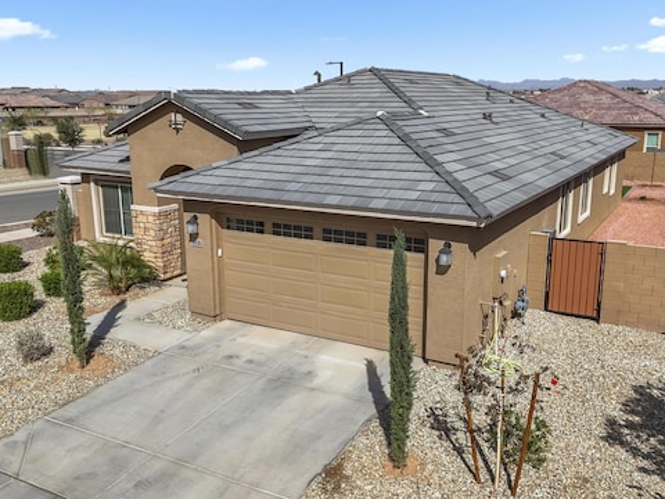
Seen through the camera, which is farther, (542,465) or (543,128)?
(543,128)

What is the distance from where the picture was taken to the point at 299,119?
1755 cm

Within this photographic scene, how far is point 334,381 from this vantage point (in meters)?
10.9

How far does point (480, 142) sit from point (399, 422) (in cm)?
941

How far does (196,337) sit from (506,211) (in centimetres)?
672

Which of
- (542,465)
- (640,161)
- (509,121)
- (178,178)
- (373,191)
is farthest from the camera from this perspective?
(640,161)

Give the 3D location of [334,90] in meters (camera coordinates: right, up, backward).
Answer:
(0.07, 5.25, -20.72)

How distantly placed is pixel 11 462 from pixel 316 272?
243 inches

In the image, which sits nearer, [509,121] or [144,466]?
[144,466]

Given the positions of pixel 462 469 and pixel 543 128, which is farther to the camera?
pixel 543 128

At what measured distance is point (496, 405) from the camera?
9693 millimetres

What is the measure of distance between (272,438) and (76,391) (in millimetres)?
3840

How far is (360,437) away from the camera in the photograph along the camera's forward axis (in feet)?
29.6

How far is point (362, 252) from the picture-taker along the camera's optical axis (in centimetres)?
1202

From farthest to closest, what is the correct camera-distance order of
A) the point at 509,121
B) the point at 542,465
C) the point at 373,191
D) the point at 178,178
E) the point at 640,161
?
the point at 640,161, the point at 509,121, the point at 178,178, the point at 373,191, the point at 542,465

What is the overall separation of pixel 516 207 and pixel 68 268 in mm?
8093

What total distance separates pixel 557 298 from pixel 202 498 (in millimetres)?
9335

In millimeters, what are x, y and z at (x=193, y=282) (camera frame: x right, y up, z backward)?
(-3074, -719, -13915)

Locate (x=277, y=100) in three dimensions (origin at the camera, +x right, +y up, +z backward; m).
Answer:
(-1.64, 4.48, -18.86)

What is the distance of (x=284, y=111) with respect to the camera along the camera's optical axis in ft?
58.5

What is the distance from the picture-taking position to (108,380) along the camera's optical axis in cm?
1116

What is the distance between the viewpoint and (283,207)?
11998mm

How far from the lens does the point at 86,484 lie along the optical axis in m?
8.13
